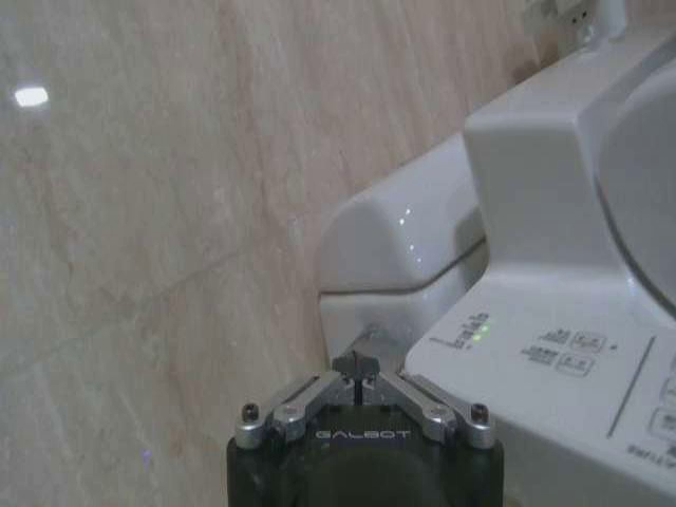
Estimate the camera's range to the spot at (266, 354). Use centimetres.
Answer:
35.8 centimetres.
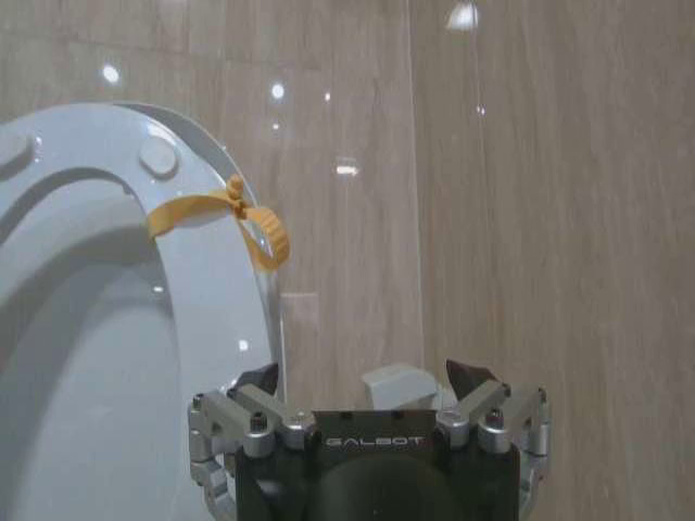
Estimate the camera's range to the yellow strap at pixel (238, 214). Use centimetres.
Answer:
33.0 centimetres.
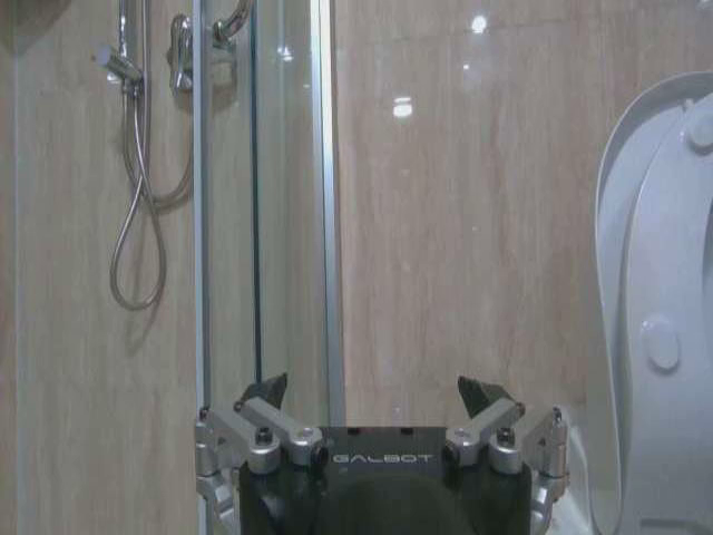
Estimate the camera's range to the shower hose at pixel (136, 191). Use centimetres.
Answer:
84.4 centimetres.
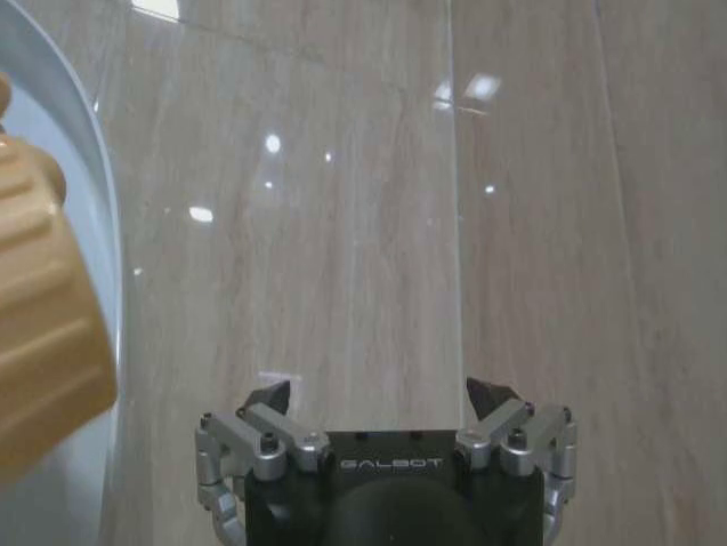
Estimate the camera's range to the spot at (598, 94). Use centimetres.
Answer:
33.2 centimetres.
